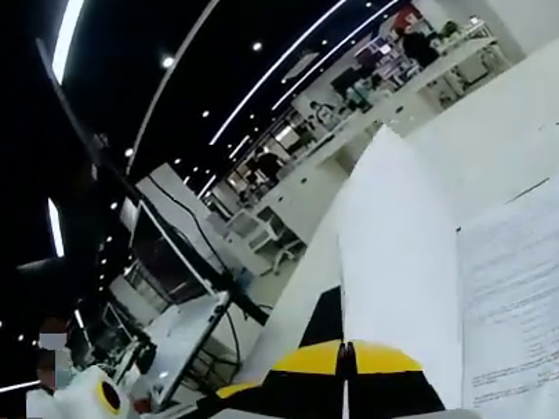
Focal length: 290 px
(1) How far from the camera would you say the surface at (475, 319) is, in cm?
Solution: 21.3 centimeters
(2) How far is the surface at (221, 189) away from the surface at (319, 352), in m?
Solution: 5.977 meters
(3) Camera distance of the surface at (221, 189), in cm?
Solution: 592.9 centimeters
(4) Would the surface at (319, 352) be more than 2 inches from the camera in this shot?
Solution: yep
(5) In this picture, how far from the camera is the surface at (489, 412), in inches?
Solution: 5.1 inches
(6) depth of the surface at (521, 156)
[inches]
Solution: 13.4 inches
